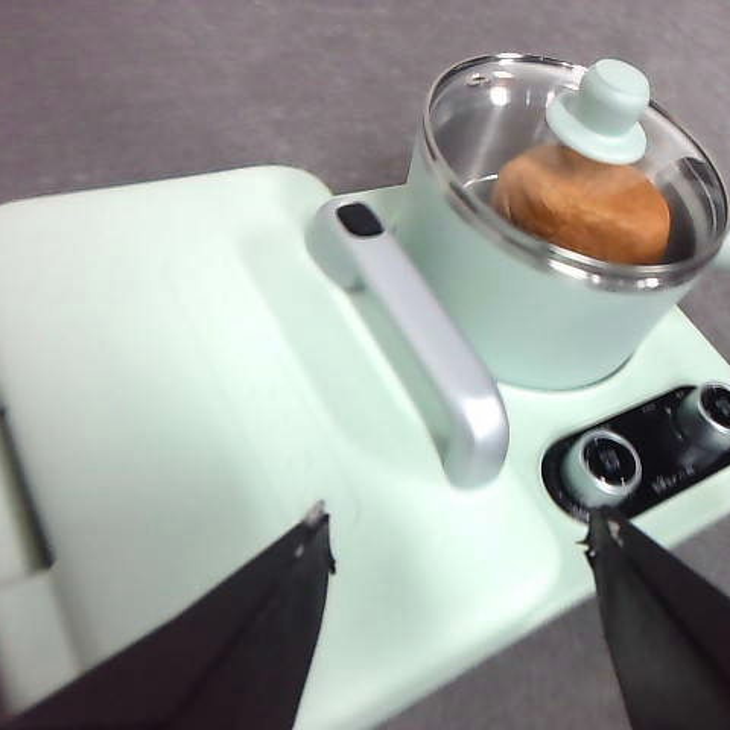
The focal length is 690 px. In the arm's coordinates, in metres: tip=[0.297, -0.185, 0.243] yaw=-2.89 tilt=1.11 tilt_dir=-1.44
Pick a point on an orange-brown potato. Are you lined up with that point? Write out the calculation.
Orange-brown potato: pixel (586, 203)
Where the gripper would land if lowered vertically: below the image
Gap right in the image ≈ 0.076 m
Gap up in the image ≈ 0.218 m
Image right, in the arm's axes = (cos(yaw), sin(yaw)) = (cos(-2.89), sin(-2.89)) = (-0.969, -0.249)
Image up, in the arm's axes = (-sin(yaw), cos(yaw)) = (0.249, -0.969)
Move = gap right × image right + gap up × image up = 0.076 × (-0.969, -0.249) + 0.218 × (0.249, -0.969) = (-0.019, -0.230) m
New position = tip + move = (0.297, -0.185) + (-0.019, -0.230) = (0.278, -0.415) m
Length of the move = √((-0.019)² + (-0.230)²) = 0.231 m
Lined up (within 0.02 m)? 0.231 ≥ 0.02, so no
